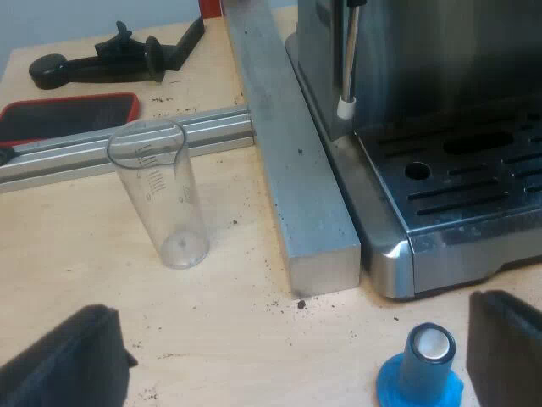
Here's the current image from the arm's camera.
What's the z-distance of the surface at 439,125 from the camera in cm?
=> 42.3
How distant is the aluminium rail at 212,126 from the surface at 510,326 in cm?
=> 42.3
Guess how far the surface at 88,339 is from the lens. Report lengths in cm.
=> 10.1
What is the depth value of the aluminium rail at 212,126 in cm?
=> 49.4
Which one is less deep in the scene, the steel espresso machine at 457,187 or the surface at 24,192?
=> steel espresso machine at 457,187
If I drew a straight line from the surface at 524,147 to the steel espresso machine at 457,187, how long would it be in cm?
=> 6.9
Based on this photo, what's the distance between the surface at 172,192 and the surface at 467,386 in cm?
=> 22.8
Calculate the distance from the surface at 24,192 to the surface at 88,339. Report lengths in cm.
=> 44.0
